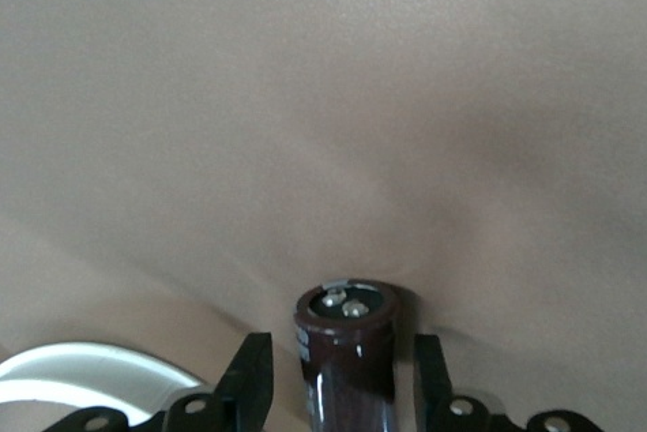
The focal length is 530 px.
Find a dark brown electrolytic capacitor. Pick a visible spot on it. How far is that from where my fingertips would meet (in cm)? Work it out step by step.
Where the fingertips would meet: pixel (340, 381), depth ≈ 16.4 cm
Dark brown electrolytic capacitor: pixel (348, 380), depth ≈ 14.0 cm
Forward = object depth - fingertip depth = 14.0 - 16.4 = -2.4 cm
Right of the fingertips ≈ 0.4 cm
Down from the fingertips ≈ -0.9 cm
Distance = √(forward² + right² + down²) = √((-2.4)² + 0.4² + (-0.9)²) = 2.6 cm
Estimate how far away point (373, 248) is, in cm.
15.9
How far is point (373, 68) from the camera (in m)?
0.14
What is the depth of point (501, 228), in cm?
14.9
